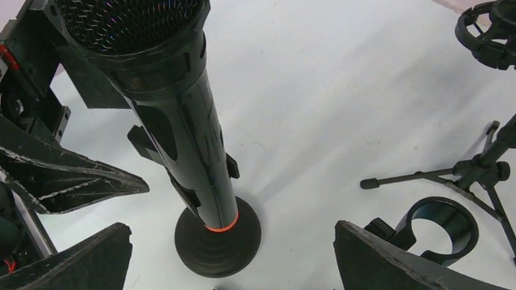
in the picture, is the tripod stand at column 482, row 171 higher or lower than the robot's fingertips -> Higher
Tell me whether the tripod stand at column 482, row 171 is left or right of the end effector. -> Right
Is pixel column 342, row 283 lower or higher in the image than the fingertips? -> Lower
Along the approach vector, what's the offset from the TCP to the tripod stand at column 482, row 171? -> Approx. 16.5 centimeters
